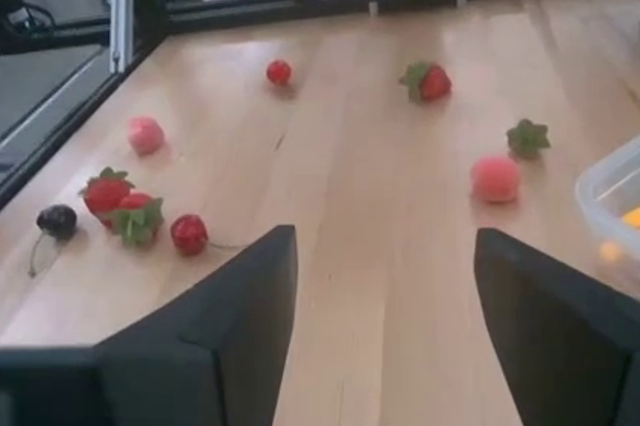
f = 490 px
<question>Which side edge of the image, right or left, would the strawberry at pixel (108, 186) reach first if pushed sideways along the shortest route out?</question>
<answer>left</answer>
<question>After a horizontal flip of this frame, like a selfie preview, where would the strawberry at pixel (108, 186) appear: left or right?</question>
<answer>right</answer>
